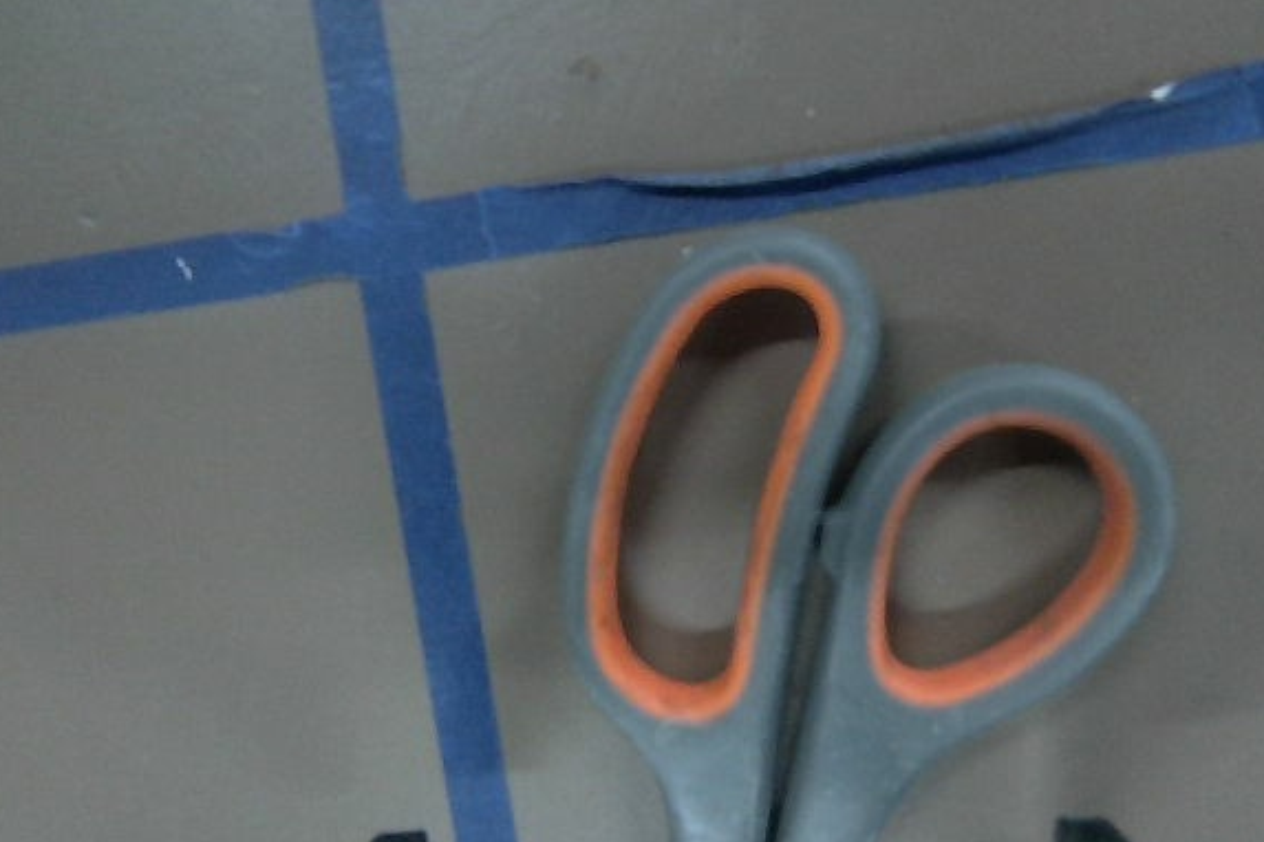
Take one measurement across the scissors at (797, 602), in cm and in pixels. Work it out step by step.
Physical size ~ 6.9 cm
Endpoints: (591, 420), (958, 744)
Apparent size = sqrt((958 - 591)**2 + (744 - 420)**2) = 490 px
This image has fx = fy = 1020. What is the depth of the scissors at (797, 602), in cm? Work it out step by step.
Distance from the camera = focal length * physical size / apparent size = 1020 * 6.9 / 490 = 14.4 cm
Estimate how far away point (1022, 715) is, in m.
0.149
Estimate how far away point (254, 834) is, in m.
0.167
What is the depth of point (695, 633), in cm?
15.3
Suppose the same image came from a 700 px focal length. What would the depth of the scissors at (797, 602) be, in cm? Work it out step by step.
Distance from the camera = focal length * physical size / apparent size = 700 * 6.9 / 490 = 9.9 cm
